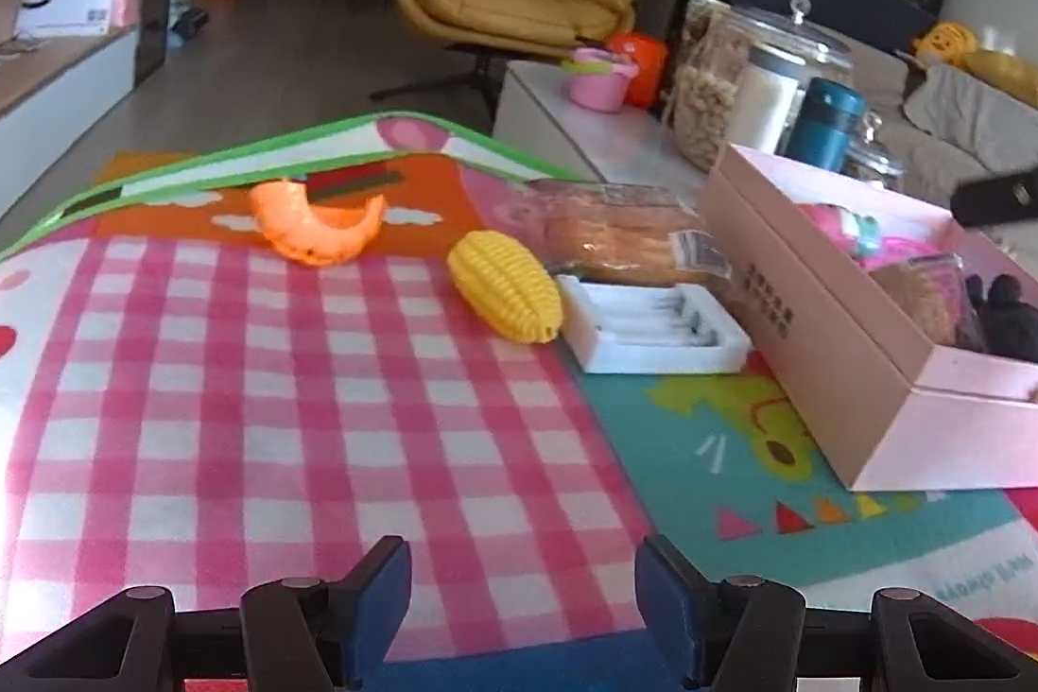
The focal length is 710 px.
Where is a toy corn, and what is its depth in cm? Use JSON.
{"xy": [506, 285], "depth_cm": 26.5}
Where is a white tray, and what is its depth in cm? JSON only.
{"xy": [652, 337], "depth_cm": 29.1}
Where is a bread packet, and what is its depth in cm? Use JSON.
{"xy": [619, 233], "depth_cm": 31.2}
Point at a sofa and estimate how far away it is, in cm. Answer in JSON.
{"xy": [987, 122], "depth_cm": 186.6}
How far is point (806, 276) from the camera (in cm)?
28.1
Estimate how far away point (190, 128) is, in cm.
175.8
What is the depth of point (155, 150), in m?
1.603
